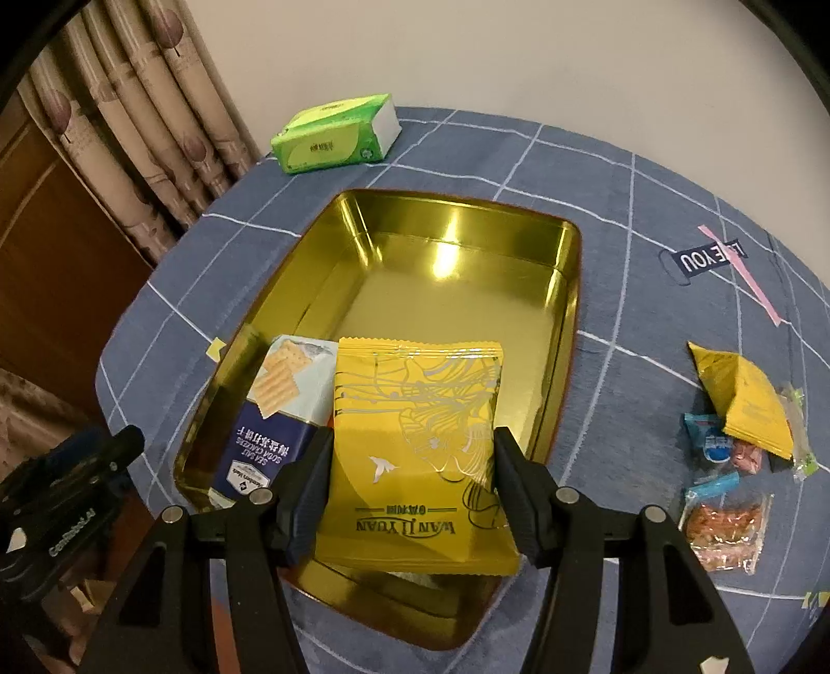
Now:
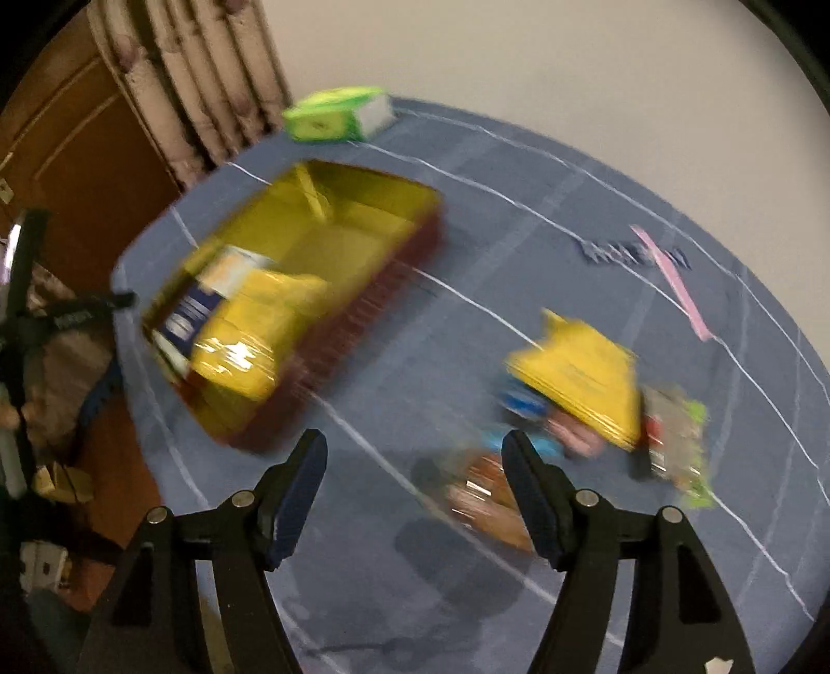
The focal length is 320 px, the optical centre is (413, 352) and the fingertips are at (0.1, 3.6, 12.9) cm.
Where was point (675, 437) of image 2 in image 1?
[796, 428]
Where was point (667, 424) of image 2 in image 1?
[792, 421]
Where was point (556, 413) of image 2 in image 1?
[738, 447]
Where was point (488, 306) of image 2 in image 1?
[639, 350]
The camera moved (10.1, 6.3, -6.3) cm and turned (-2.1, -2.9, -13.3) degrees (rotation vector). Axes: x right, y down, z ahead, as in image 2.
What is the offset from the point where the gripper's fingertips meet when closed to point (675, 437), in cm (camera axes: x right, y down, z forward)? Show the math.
Same point in image 1: (796, 428)
Lens distortion: too large to triangulate
Depth by eye ≈ 14.4 cm
Right of the camera ≈ 16.2 cm
Down from the camera ≈ 5.3 cm
Offset = (right, down, depth) − fingertips = (16.2, 5.3, 14.4) − (0.1, 3.6, 12.9) = (16.1, 1.7, 1.5) cm
Is that point where the fingertips would close? no
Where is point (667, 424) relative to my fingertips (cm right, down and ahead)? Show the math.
Same point in image 1: (792, 421)
Lens distortion: too large to triangulate
Depth by eye ≈ 14.8 cm
Right of the camera ≈ 15.7 cm
Down from the camera ≈ 4.5 cm
Offset = (right, down, depth) − fingertips = (15.7, 4.5, 14.8) − (0.1, 3.6, 12.9) = (15.6, 0.9, 1.9) cm
Is that point where the fingertips would close? no
